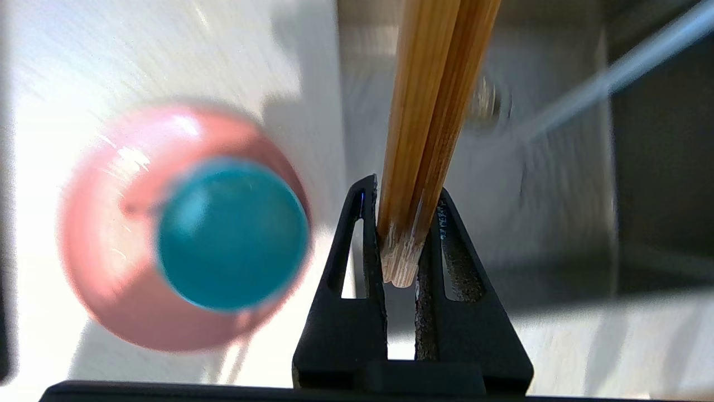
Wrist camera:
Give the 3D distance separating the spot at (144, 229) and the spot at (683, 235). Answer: 67 cm
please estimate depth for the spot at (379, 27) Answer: 53 cm
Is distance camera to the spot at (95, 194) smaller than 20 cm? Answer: nope
